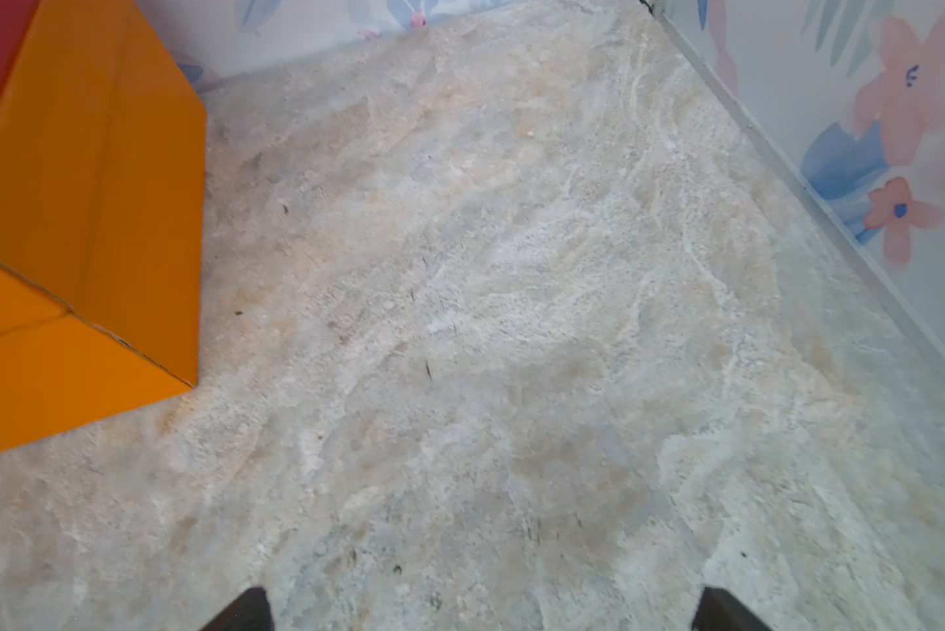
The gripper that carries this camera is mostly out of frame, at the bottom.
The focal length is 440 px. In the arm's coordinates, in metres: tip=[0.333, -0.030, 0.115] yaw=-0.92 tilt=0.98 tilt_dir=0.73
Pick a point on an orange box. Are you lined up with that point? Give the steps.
Orange box: pixel (51, 284)
Spot straight below the gripper: (523, 620)
Gap right in the image ≈ -0.177 m
Gap up in the image ≈ 0.104 m
Image right, in the arm's axes = (cos(yaw), sin(yaw)) = (cos(-0.92), sin(-0.92)) = (0.606, -0.796)
Image up, in the arm's axes = (-sin(yaw), cos(yaw)) = (0.796, 0.606)
Move = gap right * image right + gap up * image up = -0.177 * (0.606, -0.796) + 0.104 * (0.796, 0.606) = (-0.024, 0.204) m
Target = tip + move = (0.333, -0.030) + (-0.024, 0.204) = (0.309, 0.174) m
Length of the move = sqrt((-0.024)^2 + 0.204^2) = 0.205 m
Lined up (within 0.02 m)? 0.205 >= 0.02, so no
